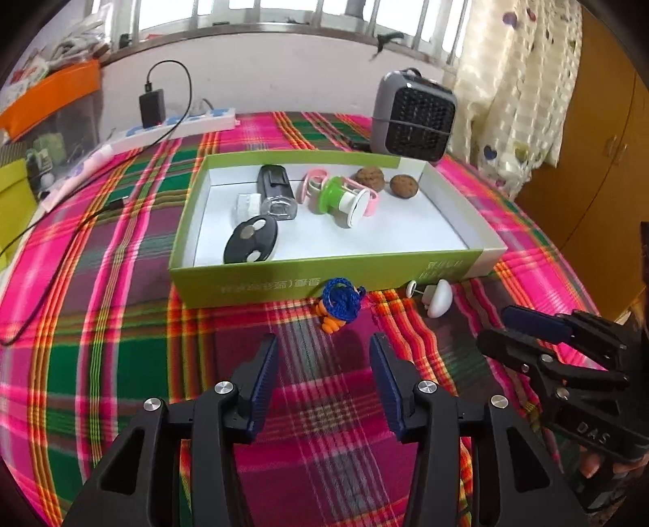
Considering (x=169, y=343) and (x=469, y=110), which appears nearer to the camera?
(x=169, y=343)

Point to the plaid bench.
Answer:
[102,324]

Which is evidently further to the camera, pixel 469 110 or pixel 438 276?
pixel 469 110

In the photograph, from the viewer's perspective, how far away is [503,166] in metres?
0.591

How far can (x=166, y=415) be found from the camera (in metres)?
0.061

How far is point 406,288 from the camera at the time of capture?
16.8cm

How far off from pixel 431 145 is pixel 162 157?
370 mm

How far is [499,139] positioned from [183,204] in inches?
32.26

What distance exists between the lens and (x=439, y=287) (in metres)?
0.143

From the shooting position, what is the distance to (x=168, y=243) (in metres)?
0.165

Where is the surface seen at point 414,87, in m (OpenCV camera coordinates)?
(0.110, -0.228, 0.225)

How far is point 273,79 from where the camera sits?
42.5cm

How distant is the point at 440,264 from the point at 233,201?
17.6cm

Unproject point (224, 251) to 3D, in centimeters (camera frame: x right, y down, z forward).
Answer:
(-6.5, -1.6, 15.4)

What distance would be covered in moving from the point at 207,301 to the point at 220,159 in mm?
144

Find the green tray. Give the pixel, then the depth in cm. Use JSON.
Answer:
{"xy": [260, 288], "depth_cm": 13.3}

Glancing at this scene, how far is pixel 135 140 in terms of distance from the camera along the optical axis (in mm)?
279

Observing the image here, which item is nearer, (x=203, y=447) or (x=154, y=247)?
(x=203, y=447)

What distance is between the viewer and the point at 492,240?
180 millimetres
